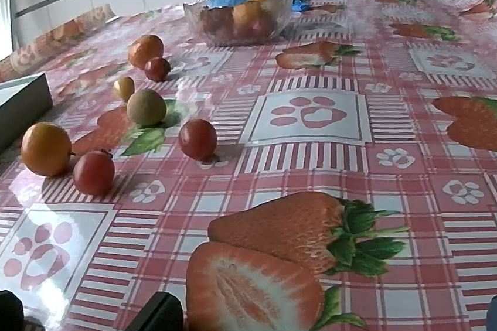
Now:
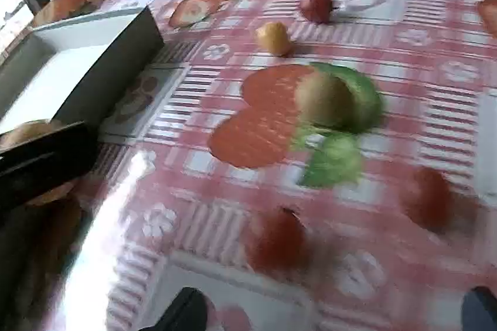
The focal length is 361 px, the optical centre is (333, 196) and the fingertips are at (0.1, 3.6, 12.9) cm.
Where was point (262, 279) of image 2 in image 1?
[86, 204]
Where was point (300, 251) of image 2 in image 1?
[112, 185]
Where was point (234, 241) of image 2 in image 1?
[73, 190]
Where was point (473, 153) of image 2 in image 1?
[245, 124]
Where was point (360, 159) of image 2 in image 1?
[163, 138]
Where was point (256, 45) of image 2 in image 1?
[115, 98]
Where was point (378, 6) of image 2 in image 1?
[204, 67]
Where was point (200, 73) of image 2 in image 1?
[73, 117]
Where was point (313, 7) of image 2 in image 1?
[153, 69]
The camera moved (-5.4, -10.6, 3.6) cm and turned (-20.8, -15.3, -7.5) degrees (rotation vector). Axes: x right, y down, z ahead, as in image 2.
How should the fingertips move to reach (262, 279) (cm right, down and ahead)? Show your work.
Same point in image 1: (86, 204)
Lens distortion: large, but it mostly cancels out here
With the camera's turn undone = (86, 204) rotated by (20.8, 15.3, 7.5) degrees = (206, 50)
Disparity in y = 50 - 279 = -229 px
Pixels from centre = 50 - 196 = -146 px
Depth = (focal length * move down - pixels from centre * move ahead) / disparity = (361 * (-10.6) - (-146) * 3.6) / (-229) = (-3826.6 - (-525.6)) / (-229) = -3301 / (-229) = 14.4 cm
Right of the camera = (x - centre x) * depth / focal length = (262 - 333) * 14.4 / 361 = -2.8 cm
Down from the camera = (y - centre y) * depth / focal length = (279 - 196) * 14.4 / 361 = 3.3 cm
From the fingertips = (right, down, depth) - fingertips = (-2.8, 3.3, 14.4) - (0.1, 3.6, 12.9) = (-2.9, -0.3, 1.5) cm
Would closing now pinch that exact spot? maybe
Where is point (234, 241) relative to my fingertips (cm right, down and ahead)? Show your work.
Same point in image 1: (73, 190)
Lens distortion: large, but it mostly cancels out here
With the camera's turn undone = (73, 190) rotated by (20.8, 15.3, 7.5) degrees = (195, 35)
Disparity in y = 35 - 241 = -206 px
Pixels from centre = 35 - 196 = -161 px
Depth = (focal length * move down - pixels from centre * move ahead) / disparity = (361 * (-10.6) - (-161) * 3.6) / (-206) = (-3826.6 - (-579.6)) / (-206) = -3247 / (-206) = 15.8 cm
Right of the camera ≈ -4.5 cm
Down from the camera ≈ 2.0 cm
From the fingertips = (right, down, depth) - fingertips = (-4.5, 2.0, 15.8) - (0.1, 3.6, 12.9) = (-4.6, -1.6, 2.9) cm
Would closing now pinch that exact spot? no
